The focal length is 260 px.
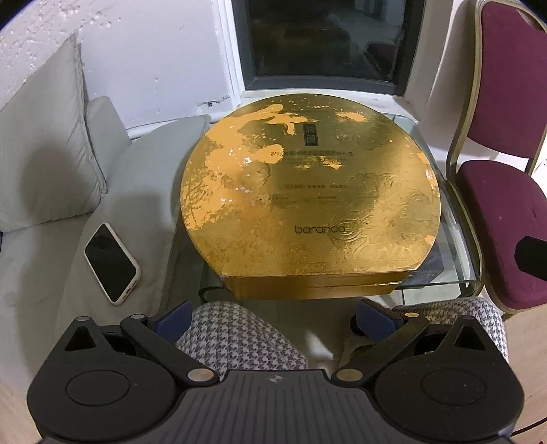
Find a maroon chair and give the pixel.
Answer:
[500,221]

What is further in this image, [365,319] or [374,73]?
[374,73]

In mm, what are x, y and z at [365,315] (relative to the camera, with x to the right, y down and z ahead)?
(47, 40, 124)

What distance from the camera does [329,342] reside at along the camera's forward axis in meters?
0.69

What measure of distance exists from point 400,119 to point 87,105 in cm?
86.2

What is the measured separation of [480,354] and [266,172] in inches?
12.03

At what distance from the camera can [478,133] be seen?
0.45 m

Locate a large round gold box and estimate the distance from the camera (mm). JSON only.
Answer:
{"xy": [308, 192], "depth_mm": 307}

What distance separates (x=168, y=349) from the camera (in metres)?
0.07

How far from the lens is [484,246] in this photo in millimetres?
397

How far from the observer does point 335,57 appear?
557 mm

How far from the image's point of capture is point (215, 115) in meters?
0.60

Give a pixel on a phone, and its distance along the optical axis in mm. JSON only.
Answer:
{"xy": [111, 263], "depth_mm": 372}

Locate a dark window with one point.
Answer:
[325, 41]

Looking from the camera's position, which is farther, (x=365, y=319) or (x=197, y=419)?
(x=365, y=319)

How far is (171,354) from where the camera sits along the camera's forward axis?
6.7 centimetres

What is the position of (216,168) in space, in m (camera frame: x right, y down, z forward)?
(-0.084, -0.098, 0.331)

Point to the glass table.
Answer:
(454, 246)

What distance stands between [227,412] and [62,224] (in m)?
0.77

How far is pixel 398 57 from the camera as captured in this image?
51.8cm

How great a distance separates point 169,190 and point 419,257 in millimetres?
428

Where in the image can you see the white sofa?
[41, 239]

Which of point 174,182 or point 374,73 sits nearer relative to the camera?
point 174,182
